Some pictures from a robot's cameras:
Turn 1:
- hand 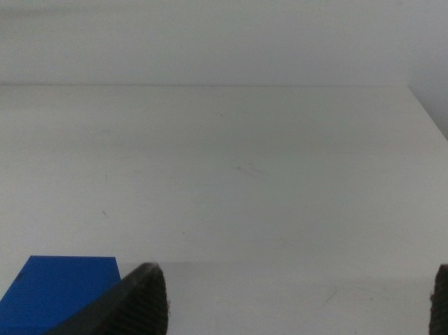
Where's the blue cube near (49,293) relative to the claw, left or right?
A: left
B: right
A
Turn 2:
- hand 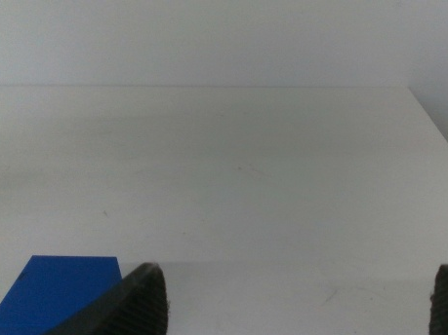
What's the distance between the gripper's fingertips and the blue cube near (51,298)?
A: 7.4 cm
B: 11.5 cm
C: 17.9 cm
C
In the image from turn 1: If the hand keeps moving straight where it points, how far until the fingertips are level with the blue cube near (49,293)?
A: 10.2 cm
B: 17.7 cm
A
